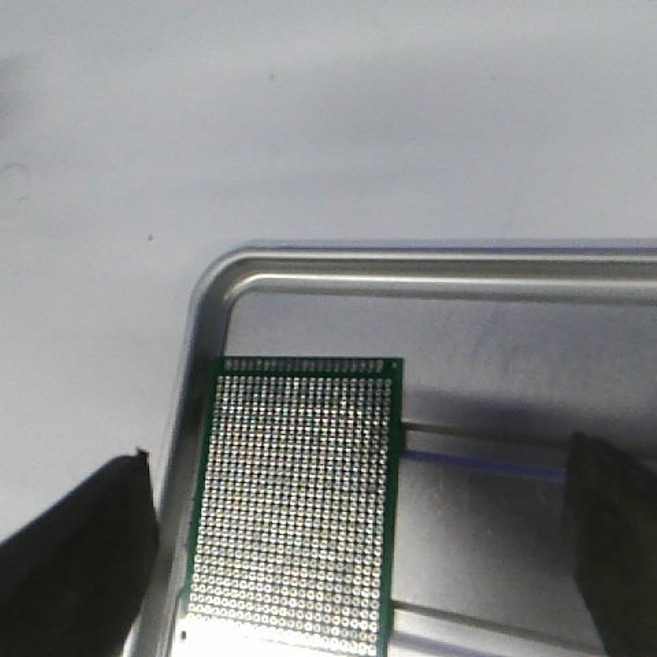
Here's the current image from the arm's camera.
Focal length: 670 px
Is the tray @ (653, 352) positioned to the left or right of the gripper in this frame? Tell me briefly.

Relative to the end effector, the tray @ (653, 352) falls on the right.

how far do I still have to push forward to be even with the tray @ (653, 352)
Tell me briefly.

The approach-axis offset between the TCP and the tray @ (653, 352) is 5.3 cm.

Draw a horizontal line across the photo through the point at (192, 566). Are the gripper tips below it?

No.

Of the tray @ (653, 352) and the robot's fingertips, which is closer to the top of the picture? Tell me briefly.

The tray @ (653, 352) is nearer the top of the picture than the robot's fingertips.

